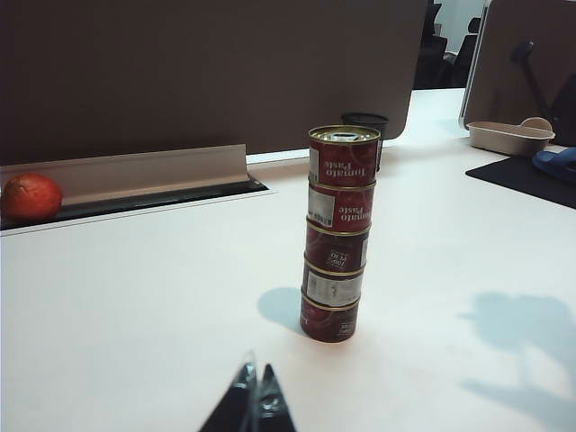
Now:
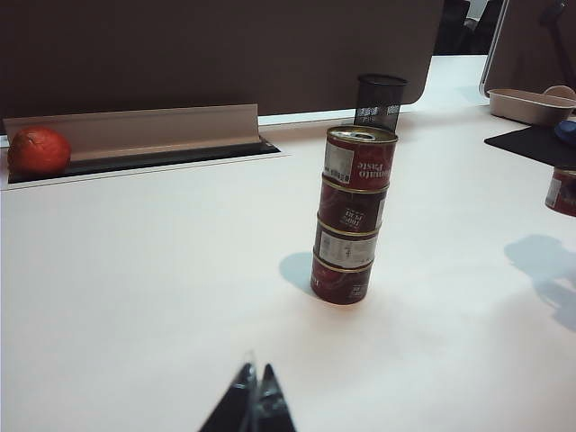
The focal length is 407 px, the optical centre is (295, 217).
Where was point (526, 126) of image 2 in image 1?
[505, 157]
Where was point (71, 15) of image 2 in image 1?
[65, 67]
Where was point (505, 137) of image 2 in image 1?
[486, 168]
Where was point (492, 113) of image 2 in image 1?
[472, 145]
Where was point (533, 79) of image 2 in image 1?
[509, 112]
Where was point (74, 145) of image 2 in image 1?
[66, 190]
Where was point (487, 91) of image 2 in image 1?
[466, 124]
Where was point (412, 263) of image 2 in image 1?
[398, 298]
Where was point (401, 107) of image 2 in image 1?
[384, 142]
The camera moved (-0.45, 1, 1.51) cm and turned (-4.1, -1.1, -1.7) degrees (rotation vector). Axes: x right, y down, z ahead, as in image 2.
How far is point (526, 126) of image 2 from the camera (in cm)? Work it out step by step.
In image 1: (505, 157)
Lens distortion: small
Without the rotation = (505, 157) rotated by (4.1, 1.1, 1.7) degrees = (520, 133)
Shift in y = 133 - 126 = 7 px, too small to triangulate
Depth by eye: about 89.6 cm
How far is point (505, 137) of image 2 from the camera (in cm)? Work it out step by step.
In image 1: (486, 168)
Lens distortion: small
Without the rotation = (486, 168) rotated by (4.1, 1.1, 1.7) degrees = (500, 144)
Shift in y = 144 - 137 = 7 px, too small to triangulate
Depth by eye: about 81.1 cm
